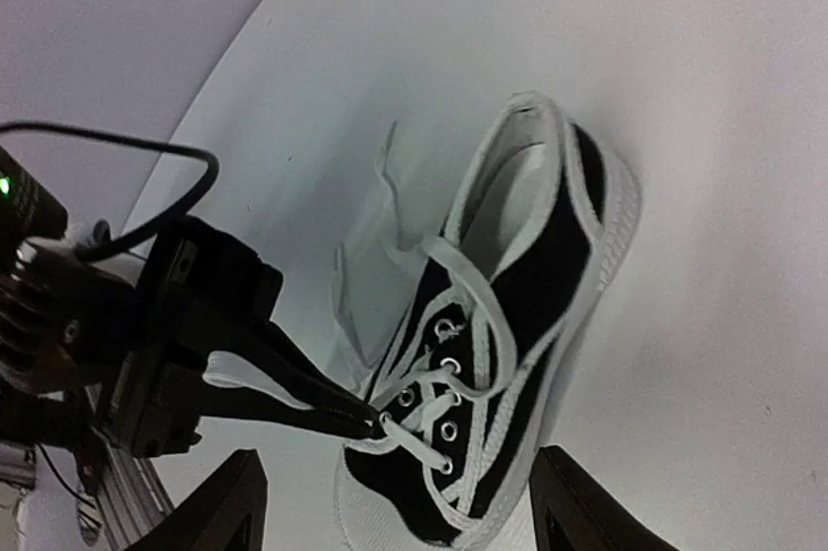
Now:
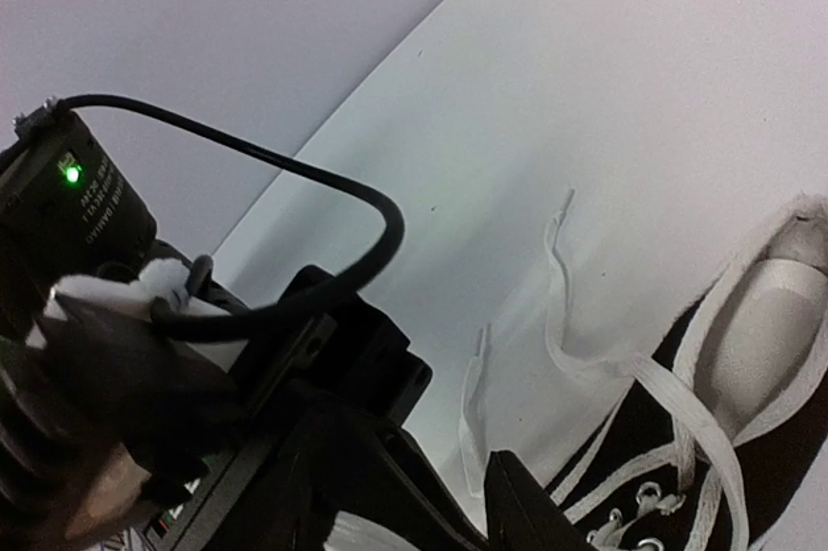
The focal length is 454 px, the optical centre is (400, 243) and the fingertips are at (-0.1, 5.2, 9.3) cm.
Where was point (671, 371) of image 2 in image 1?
[443, 237]
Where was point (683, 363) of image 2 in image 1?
[450, 229]
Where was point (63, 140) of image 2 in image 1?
out of view
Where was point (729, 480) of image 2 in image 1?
[482, 300]
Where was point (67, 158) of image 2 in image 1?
out of view
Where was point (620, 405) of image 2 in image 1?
[423, 273]
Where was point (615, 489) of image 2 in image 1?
[423, 330]
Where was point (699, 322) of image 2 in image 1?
[459, 200]
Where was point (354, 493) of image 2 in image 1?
[216, 341]
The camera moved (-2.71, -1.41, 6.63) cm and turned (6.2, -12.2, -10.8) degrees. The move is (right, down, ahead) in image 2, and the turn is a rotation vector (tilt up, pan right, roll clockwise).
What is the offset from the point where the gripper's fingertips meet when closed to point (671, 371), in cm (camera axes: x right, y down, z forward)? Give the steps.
Same point in image 1: (443, 237)
Lens distortion: too large to triangulate
Depth by eye ≈ 12.1 cm
Right of the camera ≈ 8.5 cm
Down from the camera ≈ 4.0 cm
Offset = (right, down, depth) - fingertips = (8.5, 4.0, 12.1) - (-0.1, 5.2, 9.3) = (8.6, -1.2, 2.8) cm
Is that point where the fingertips would close? no
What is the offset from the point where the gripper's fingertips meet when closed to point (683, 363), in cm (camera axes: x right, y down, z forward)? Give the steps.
Same point in image 1: (450, 229)
Lens distortion: too large to triangulate
Depth by eye ≈ 11.8 cm
Right of the camera ≈ 8.7 cm
Down from the camera ≈ 3.7 cm
Offset = (right, down, depth) - fingertips = (8.7, 3.7, 11.8) - (-0.1, 5.2, 9.3) = (8.8, -1.5, 2.5) cm
Is that point where the fingertips would close? no
